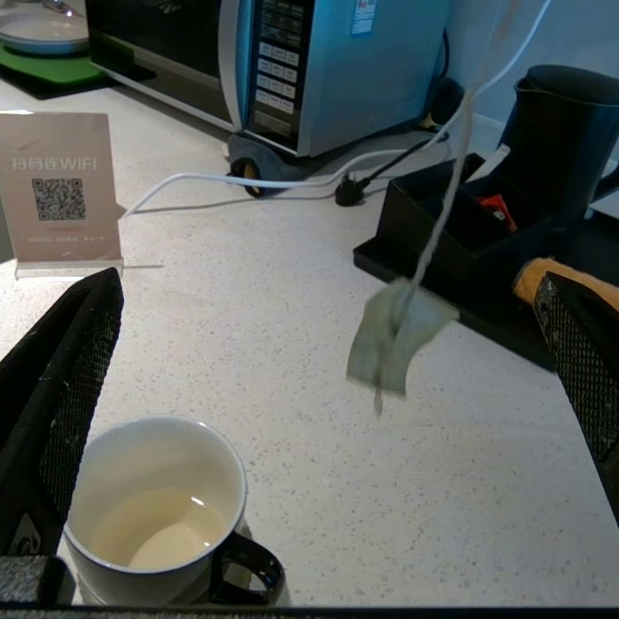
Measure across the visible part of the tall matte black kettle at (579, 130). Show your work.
True size ≈ 15.5 cm
Opposite edges: (555, 216), (595, 73)
Apparent size = √((595 − 555)² + (216 − 73)²) = 148 px
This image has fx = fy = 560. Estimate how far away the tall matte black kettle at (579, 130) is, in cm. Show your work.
Depth = focal length × true size / apparent size = 560 × 15.5 / 148 = 58.6 cm
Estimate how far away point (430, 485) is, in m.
0.410
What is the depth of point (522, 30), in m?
0.810
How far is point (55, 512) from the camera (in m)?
0.095
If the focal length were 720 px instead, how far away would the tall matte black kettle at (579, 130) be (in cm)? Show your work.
Depth = focal length × true size / apparent size = 720 × 15.5 / 148 = 75.4 cm
